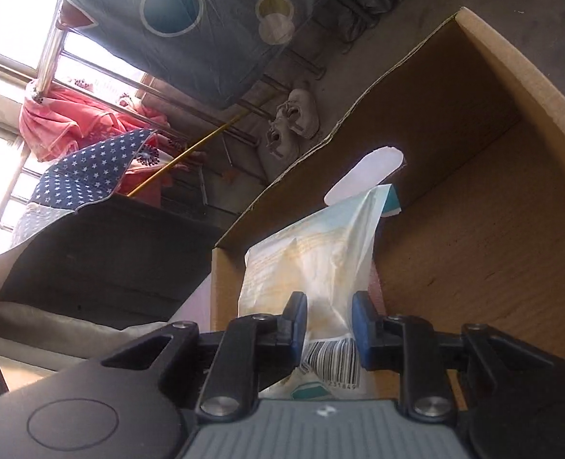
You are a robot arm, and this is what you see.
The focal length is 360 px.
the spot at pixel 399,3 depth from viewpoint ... 42.0 inches
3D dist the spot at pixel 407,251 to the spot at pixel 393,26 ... 42.8 inches
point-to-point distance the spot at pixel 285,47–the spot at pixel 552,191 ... 47.4 inches
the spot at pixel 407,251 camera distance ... 10.6 inches
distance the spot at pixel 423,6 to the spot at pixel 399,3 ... 5.4 inches
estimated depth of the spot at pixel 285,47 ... 47.0 inches
